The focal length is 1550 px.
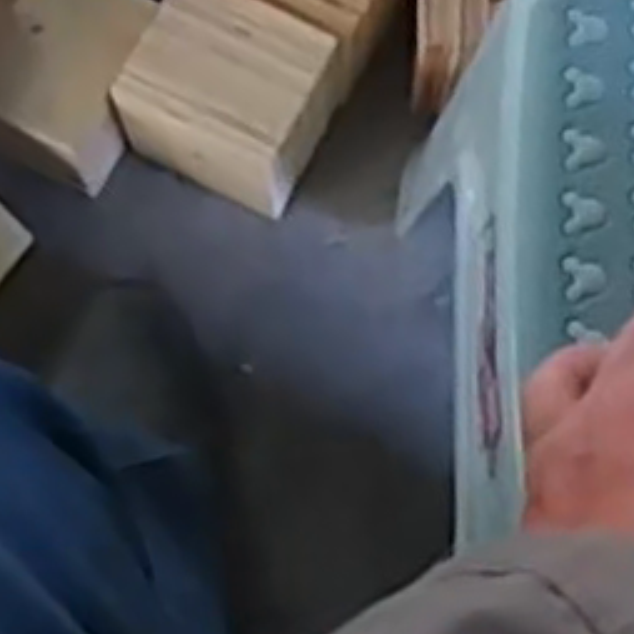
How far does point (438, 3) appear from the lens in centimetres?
81.2

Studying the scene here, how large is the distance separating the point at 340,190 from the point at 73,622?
0.571 m

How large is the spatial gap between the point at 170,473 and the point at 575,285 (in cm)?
23.3

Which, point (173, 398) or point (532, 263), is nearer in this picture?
point (532, 263)

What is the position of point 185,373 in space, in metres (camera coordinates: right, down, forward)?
(-0.069, 0.029, 0.831)

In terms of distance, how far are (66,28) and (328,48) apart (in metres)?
0.145

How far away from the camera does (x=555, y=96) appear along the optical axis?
56.0 cm

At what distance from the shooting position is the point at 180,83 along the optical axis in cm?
79.7

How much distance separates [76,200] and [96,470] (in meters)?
0.479

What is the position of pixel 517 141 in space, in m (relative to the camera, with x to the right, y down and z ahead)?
(0.074, -0.064, 0.563)

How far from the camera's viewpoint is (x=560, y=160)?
553 millimetres

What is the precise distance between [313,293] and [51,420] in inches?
18.65

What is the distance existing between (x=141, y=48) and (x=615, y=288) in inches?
14.08

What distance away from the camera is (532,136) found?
1.828ft

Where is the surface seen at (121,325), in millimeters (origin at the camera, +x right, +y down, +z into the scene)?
(-104, 4, 830)

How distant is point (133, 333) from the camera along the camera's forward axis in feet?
2.724

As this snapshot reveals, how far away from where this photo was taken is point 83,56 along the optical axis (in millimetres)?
825

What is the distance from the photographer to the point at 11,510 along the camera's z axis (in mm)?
356

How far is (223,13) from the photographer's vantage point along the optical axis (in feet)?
2.641
